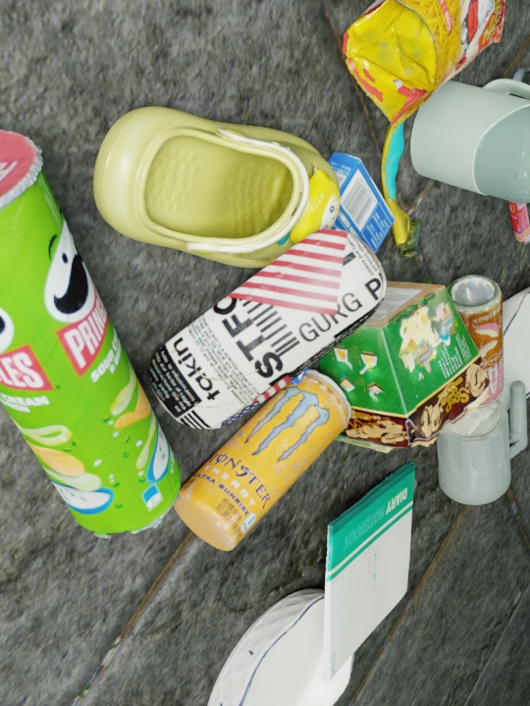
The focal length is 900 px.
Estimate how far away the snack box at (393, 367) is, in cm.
73.6
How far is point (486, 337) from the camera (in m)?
0.90
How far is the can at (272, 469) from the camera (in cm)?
67.6
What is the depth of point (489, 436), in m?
0.97
